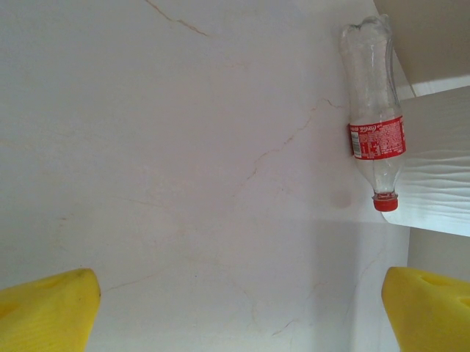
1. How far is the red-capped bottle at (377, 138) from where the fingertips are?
11.7 inches
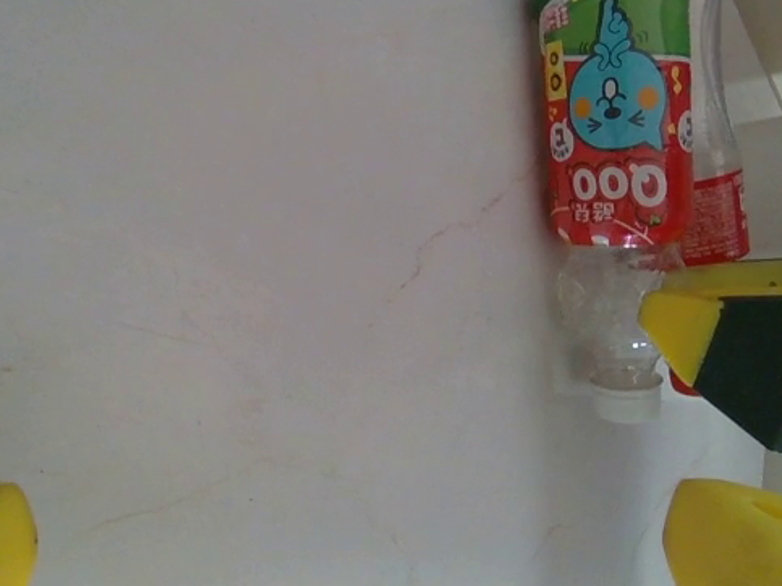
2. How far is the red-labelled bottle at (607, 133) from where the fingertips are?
8.6 inches
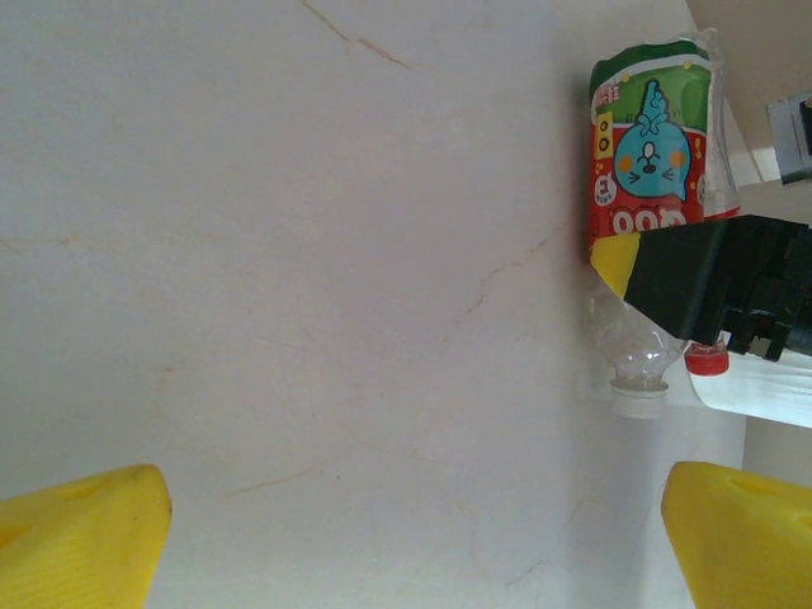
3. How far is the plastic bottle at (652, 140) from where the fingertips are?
9.1 inches
